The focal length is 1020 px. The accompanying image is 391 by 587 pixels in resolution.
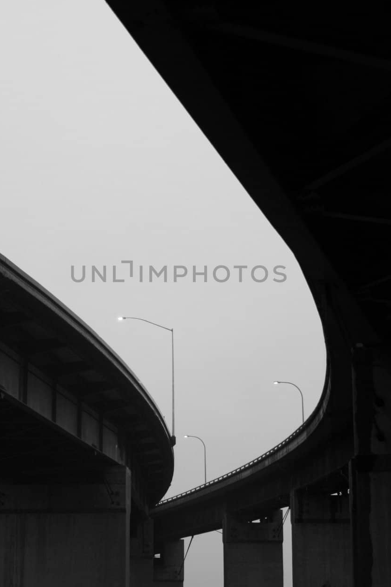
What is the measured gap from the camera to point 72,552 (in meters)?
48.5

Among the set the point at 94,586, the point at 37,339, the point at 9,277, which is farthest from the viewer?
the point at 94,586

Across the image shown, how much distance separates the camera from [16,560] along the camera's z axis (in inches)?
1927

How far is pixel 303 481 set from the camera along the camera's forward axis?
185ft

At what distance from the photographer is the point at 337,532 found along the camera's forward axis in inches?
2291

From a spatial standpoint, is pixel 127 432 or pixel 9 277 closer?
pixel 9 277

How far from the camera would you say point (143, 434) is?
54884 millimetres

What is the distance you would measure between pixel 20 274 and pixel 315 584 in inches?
1371

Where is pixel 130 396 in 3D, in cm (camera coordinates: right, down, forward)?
(-291, 460, 4566)

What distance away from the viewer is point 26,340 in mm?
33132

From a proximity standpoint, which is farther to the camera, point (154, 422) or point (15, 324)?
point (154, 422)

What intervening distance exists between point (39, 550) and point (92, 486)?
12.8 feet

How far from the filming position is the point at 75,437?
132 ft

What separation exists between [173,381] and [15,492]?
2625 cm

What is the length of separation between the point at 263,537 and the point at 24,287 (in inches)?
1963

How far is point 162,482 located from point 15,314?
1879 inches

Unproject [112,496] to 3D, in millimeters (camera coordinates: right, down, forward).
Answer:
(-4024, 9849, 49627)

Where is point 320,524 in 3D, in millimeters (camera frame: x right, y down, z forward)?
(7139, 13150, 58470)

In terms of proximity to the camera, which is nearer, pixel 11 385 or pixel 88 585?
pixel 11 385

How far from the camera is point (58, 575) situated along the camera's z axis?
48.0 m

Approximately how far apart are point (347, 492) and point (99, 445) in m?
19.2

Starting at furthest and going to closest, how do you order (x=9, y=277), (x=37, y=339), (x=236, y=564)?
(x=236, y=564) → (x=37, y=339) → (x=9, y=277)

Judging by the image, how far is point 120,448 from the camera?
50.9m
